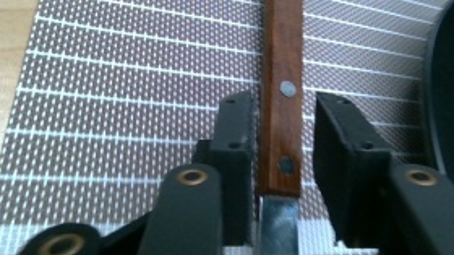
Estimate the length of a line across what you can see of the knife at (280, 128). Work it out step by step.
Real size ≈ 1.2 cm
Opposite edges: (260, 128), (301, 129)
Size in the image = √((301 - 260)² + (129 - 128)²) = 41 px
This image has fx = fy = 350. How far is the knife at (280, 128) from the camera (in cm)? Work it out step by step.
Distance from the camera = focal length · real size / size in the image = 350 · 1.2 / 41 = 10.2 cm
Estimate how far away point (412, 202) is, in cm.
6.3
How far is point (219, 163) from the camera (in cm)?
7.2
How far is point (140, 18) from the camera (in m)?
0.130
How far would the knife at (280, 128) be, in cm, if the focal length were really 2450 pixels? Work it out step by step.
Distance from the camera = focal length · real size / size in the image = 2450 · 1.2 / 41 = 71.7 cm
